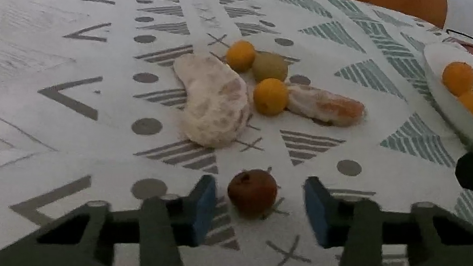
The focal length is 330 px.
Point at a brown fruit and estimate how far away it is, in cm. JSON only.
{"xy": [254, 189], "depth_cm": 15.7}
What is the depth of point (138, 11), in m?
0.304
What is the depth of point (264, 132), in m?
0.218
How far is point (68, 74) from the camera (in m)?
0.205
